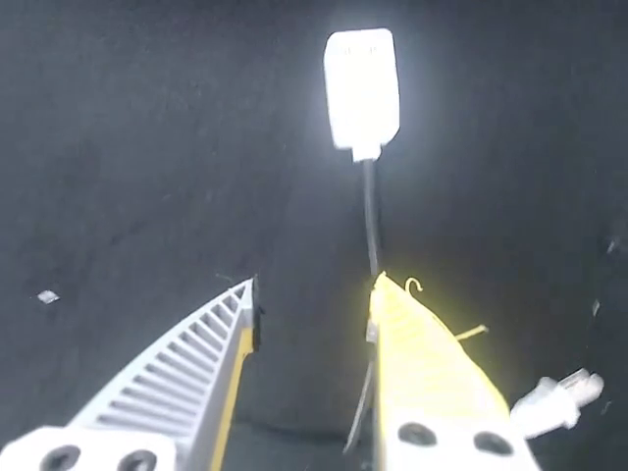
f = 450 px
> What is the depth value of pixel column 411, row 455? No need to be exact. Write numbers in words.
seven centimetres
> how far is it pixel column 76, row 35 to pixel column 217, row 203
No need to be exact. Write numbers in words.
eleven centimetres
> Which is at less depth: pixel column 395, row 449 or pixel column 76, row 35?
pixel column 395, row 449
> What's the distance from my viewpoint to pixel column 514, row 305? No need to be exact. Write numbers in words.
twenty centimetres
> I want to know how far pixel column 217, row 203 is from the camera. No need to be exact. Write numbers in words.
twenty-one centimetres
